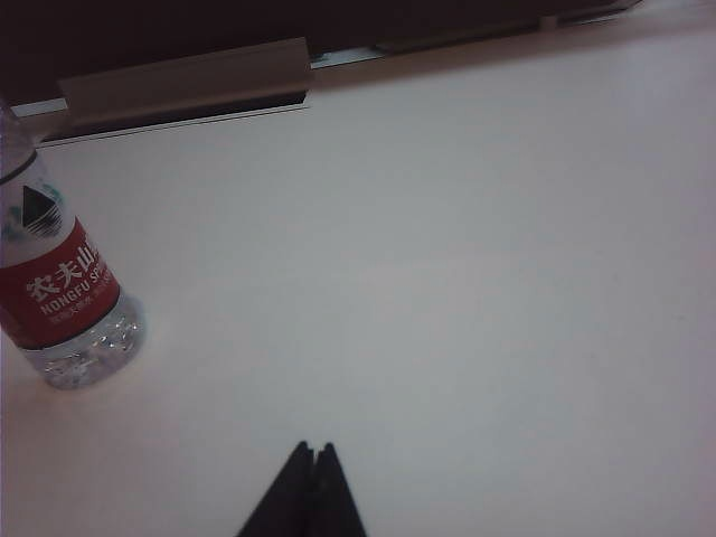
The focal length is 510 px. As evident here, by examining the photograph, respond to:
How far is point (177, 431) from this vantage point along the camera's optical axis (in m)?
0.260

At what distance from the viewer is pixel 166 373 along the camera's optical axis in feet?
0.967

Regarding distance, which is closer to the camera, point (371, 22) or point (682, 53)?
point (682, 53)

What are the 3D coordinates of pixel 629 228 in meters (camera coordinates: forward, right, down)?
(0.320, 0.166, -0.024)

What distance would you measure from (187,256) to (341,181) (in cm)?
14.2

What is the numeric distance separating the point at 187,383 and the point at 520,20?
23.63 inches

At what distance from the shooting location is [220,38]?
2.217 ft

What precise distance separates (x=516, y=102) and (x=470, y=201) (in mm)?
183

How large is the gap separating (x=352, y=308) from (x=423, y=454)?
107mm

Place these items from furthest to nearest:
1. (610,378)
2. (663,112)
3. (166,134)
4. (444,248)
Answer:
(166,134), (663,112), (444,248), (610,378)

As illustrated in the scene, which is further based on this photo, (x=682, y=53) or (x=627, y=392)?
(x=682, y=53)

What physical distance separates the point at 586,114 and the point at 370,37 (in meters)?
0.327

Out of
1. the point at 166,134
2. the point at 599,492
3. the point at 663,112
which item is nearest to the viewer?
the point at 599,492

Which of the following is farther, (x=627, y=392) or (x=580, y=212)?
(x=580, y=212)

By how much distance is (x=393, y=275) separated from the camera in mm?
326

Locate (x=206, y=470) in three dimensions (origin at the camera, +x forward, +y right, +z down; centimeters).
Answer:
(23.9, -7.4, 9.5)

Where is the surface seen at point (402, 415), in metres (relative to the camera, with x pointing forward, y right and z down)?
(0.242, 0.018, 0.071)

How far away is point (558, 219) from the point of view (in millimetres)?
341

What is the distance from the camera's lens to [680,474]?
19.8cm

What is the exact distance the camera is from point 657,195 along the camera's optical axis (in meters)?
0.342

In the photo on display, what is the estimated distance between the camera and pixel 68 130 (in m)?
0.699

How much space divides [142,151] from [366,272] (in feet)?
1.264

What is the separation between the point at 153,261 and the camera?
0.394m
